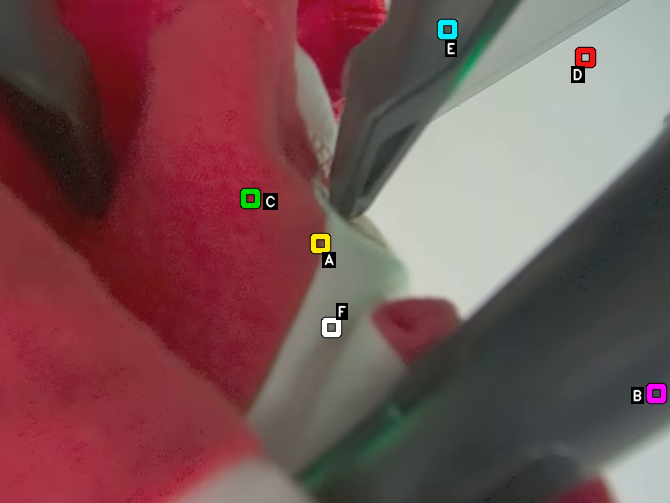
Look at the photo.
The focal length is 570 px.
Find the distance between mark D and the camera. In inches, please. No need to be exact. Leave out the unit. 28
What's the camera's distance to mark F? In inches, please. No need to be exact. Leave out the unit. 3
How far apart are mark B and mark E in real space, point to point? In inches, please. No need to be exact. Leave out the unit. 2
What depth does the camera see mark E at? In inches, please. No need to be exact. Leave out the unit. 3
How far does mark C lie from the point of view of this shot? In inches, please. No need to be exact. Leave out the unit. 3
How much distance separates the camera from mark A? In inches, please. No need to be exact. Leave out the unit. 3
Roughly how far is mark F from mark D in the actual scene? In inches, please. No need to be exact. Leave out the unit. 29
